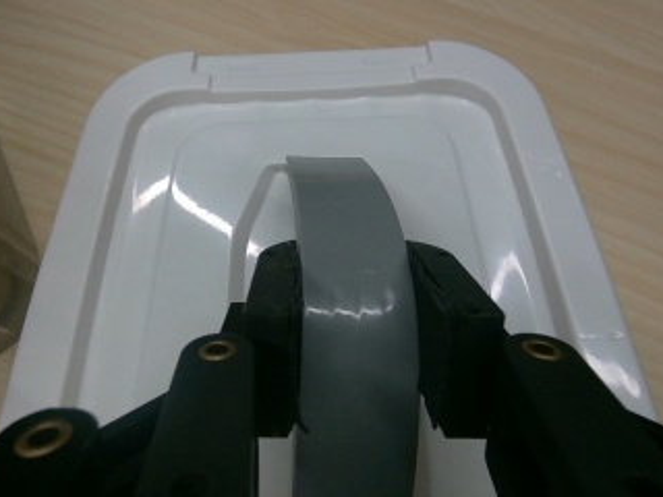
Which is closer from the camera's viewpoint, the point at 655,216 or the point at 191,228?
the point at 191,228

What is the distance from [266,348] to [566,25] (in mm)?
280

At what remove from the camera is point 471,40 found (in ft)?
0.836

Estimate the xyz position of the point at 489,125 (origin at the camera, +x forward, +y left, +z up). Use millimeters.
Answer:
(174, -60, 47)

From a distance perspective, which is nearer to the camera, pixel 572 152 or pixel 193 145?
pixel 193 145

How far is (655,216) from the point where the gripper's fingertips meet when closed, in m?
0.182

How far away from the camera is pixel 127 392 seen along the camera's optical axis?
153 millimetres

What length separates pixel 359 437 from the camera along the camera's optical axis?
0.081 m

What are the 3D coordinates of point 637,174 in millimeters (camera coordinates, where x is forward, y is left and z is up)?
(224, -149, 36)

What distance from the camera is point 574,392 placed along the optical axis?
6.2 cm

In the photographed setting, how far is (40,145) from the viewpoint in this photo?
0.216 meters

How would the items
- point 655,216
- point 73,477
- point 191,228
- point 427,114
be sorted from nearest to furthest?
point 73,477
point 191,228
point 427,114
point 655,216

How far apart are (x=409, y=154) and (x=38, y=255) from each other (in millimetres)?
165

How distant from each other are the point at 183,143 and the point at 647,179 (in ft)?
0.712

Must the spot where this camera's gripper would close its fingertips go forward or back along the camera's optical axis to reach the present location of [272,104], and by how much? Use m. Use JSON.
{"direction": "forward", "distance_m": 0.063}

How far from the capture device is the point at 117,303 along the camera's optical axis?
0.166m

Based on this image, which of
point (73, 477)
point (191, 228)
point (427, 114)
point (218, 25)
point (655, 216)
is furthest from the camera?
point (218, 25)

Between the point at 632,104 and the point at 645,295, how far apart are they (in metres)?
0.107

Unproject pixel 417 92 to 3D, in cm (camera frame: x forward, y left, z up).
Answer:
(17.7, -3.3, 6.1)

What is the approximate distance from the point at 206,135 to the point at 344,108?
0.179ft

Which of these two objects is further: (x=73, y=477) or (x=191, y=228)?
(x=191, y=228)

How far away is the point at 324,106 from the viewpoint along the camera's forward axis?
0.577ft

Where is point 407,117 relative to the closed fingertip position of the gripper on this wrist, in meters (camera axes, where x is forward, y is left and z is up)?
(0.062, -0.025, 0.057)

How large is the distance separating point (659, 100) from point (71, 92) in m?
0.310

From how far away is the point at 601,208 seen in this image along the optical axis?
0.216m

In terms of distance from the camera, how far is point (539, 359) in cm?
6.9

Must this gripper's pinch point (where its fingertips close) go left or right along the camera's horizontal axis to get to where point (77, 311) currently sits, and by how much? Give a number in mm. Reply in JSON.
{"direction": "left", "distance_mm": 94}
